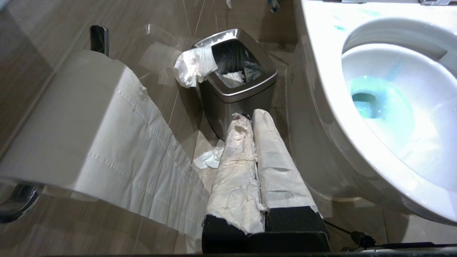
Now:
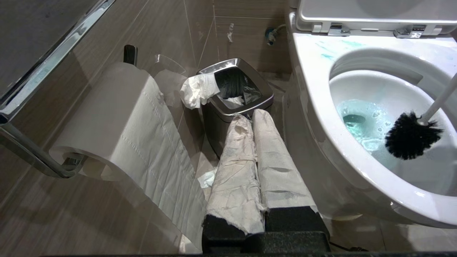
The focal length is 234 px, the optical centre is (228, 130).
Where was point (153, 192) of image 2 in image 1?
[140, 205]
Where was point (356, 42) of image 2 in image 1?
[375, 11]
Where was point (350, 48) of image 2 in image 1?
[368, 18]
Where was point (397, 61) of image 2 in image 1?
[420, 33]
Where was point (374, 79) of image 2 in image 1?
[391, 54]
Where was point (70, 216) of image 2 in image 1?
[47, 229]
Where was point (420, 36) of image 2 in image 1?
[449, 3]
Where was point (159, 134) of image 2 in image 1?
[144, 137]
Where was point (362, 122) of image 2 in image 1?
[372, 101]
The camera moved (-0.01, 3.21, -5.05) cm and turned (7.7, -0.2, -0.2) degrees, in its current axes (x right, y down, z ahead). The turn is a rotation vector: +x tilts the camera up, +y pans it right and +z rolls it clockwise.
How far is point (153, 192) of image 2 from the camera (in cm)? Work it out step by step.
In image 1: (140, 205)
Lens distortion: small
Without the rotation = (140, 205) rotated by (-7.7, 0.2, 0.2) degrees = (136, 241)
Parallax in y = 241 - 192 = 49 px
Pixels from centre = 241 - 130 = 111 px
Depth = (focal length * move down - pixels from centre * move ahead) / parallax = (234 * 3.21 - 111 * (-5.05)) / 49 = (751.14 - (-560.55)) / 49 = 1311.69 / 49 = 26.8 cm
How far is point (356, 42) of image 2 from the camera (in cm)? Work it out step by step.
In image 1: (375, 11)
Lens distortion: small
Without the rotation = (375, 11) rotated by (-7.7, 0.2, 0.2) degrees = (368, 49)
Parallax in x = 368 - 356 = 12 px
Pixels from centre = 368 - 228 = 140 px
Depth = (focal length * move right - pixels from centre * move ahead) / parallax = (234 * (-0.01) - 140 * (-5.05)) / 12 = (-2.34 - (-707)) / 12 = 704.66 / 12 = 58.7 cm
